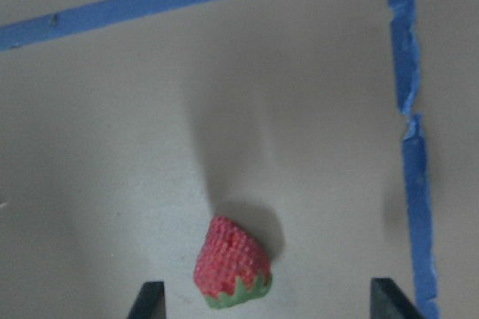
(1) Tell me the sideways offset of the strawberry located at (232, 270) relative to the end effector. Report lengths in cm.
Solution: 1.4 centimetres to the left, more or less.
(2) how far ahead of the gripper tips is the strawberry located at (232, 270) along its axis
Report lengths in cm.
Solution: 3.7 centimetres or so.
